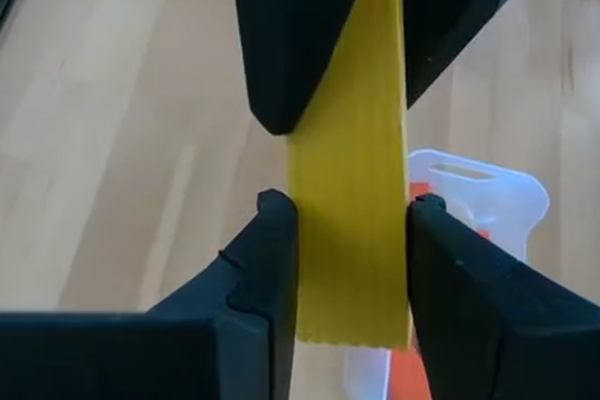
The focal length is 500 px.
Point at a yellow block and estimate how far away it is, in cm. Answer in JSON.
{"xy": [347, 157], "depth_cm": 10.3}
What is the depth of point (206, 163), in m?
0.388
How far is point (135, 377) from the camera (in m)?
0.036
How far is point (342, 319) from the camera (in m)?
0.104
